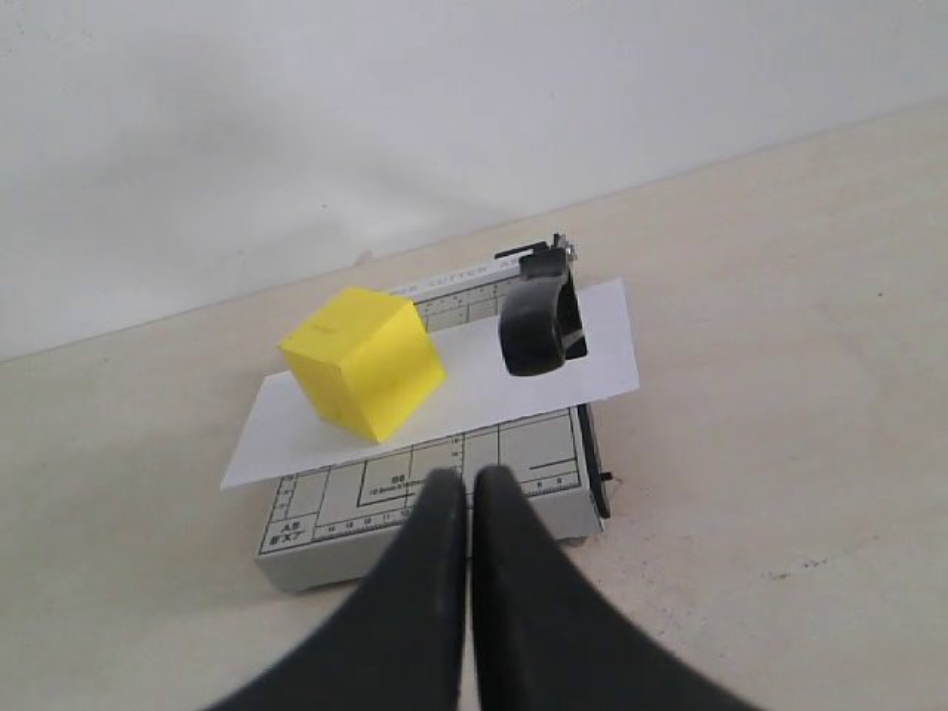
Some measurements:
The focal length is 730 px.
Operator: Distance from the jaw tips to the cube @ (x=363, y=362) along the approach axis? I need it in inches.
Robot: 10.3 inches.
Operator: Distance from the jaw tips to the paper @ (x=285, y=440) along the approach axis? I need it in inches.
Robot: 11.5 inches.
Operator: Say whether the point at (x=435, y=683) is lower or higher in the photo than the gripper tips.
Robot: Lower.
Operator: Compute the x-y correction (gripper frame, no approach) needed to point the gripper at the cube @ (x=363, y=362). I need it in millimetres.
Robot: Left: 55 millimetres; down: 85 millimetres.
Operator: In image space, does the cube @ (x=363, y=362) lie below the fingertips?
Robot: No.
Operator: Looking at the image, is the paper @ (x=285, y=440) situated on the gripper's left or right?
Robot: Left.
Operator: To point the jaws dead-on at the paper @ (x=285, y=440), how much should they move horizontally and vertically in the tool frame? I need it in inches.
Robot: Left: 4.3 inches; down: 5.9 inches.
